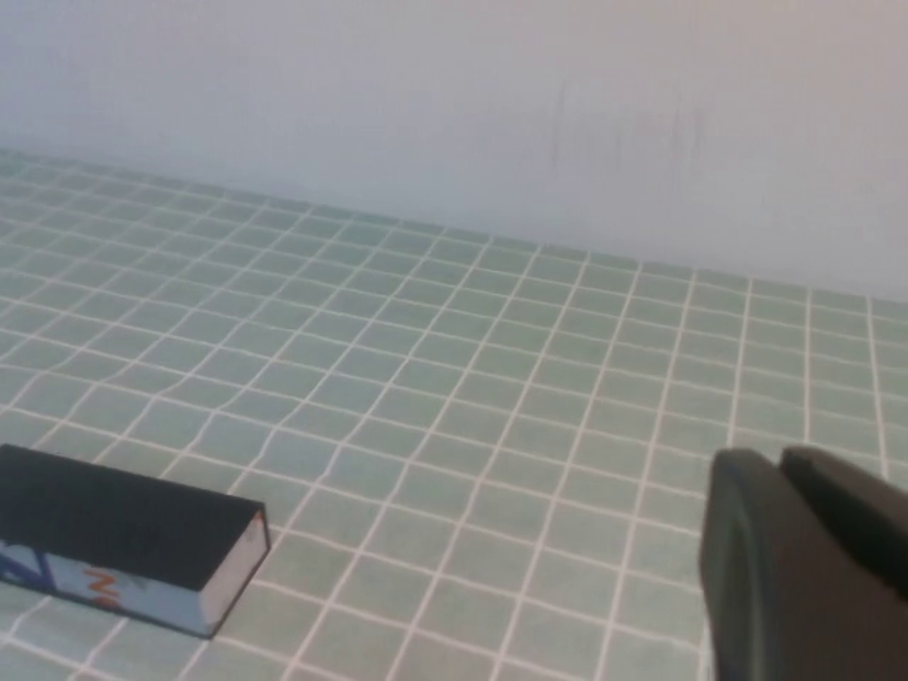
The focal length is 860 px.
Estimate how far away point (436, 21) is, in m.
0.740
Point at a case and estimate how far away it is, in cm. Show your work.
Pixel: (129, 532)
Opposite edges: (109, 610), (140, 476)
Size in pixels = sqrt((140 - 109)**2 + (610 - 476)**2) = 138 px
Actual size ~ 7.3 cm
Depth = focal length * actual size / size in pixels = 860 * 7.3 / 138 = 45.5 cm
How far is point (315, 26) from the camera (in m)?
0.780
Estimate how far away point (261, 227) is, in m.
0.893
